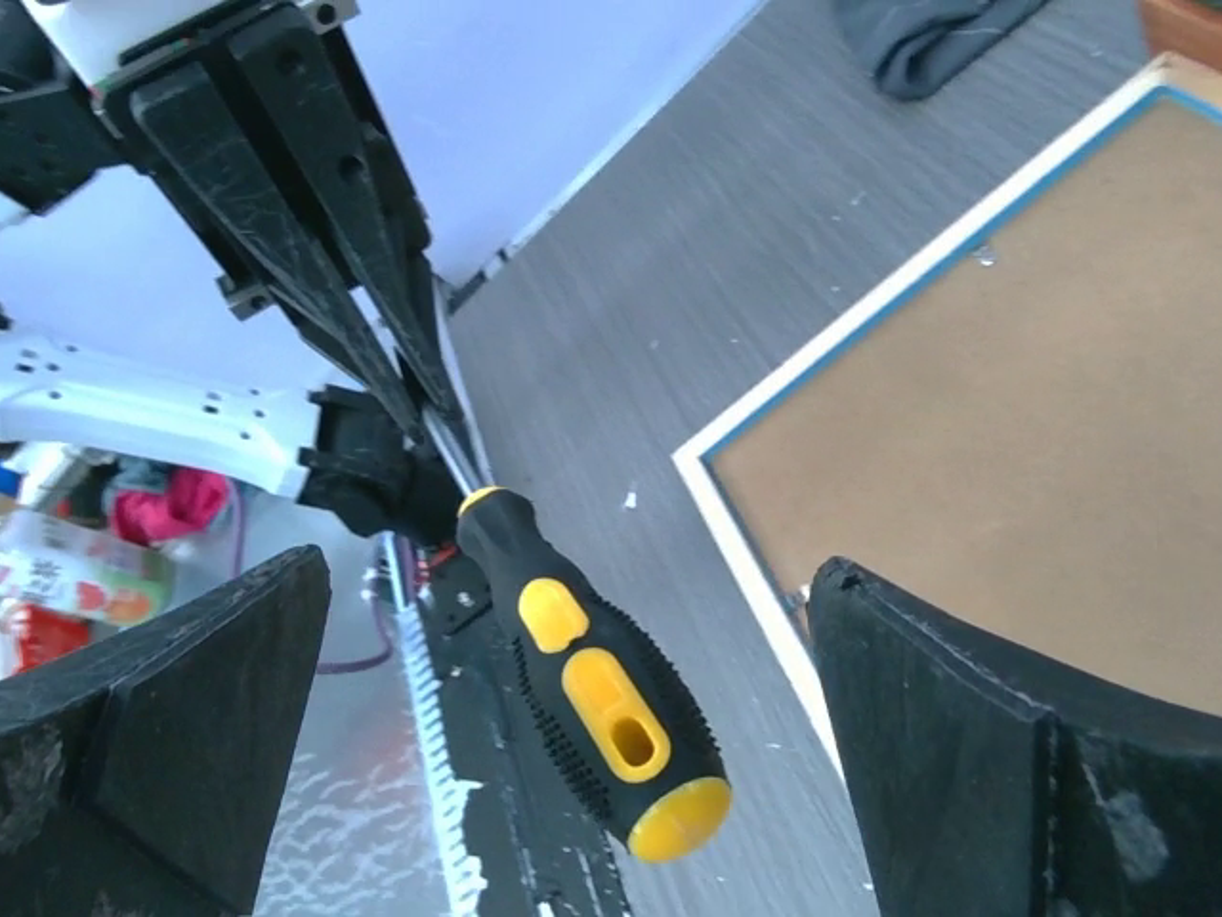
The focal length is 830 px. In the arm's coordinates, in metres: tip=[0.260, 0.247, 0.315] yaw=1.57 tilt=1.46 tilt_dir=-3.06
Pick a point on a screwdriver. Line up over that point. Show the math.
Screwdriver: at (611, 702)
Going straight down, the gripper lands at: (636, 607)
Error right in the image ≈ 0.000 m
Error up in the image ≈ -0.021 m
Image right, in the arm's axes = (cos(yaw), sin(yaw)) = (cos(1.57), sin(1.57)) = (0.001, 1.000)
Image up, in the arm's axes = (-sin(yaw), cos(yaw)) = (-1.000, 0.001)
Move = error right * image right + error up * image up = 0.000 * (0.001, 1.000) + (-0.021) * (-1.000, 0.001) = (0.021, 0.000) m
New position = tip + move = (0.260, 0.247) + (0.021, 0.000) = (0.281, 0.247) m
Length of the move = sqrt(0.021^2 + 0.000^2) = 0.021 m
Lined up already (within 0.02 m)? 0.021 >= 0.02, so no
